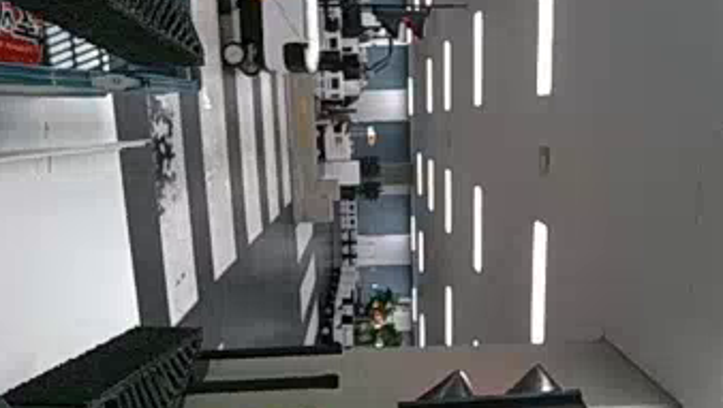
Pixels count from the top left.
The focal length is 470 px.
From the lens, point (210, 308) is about 3.16 m away.
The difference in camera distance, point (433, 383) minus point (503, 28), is -2.43 m.
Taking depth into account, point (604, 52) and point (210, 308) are 3.17 m apart.
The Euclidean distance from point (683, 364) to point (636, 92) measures 1.54 m.
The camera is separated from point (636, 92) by 2.69 m.
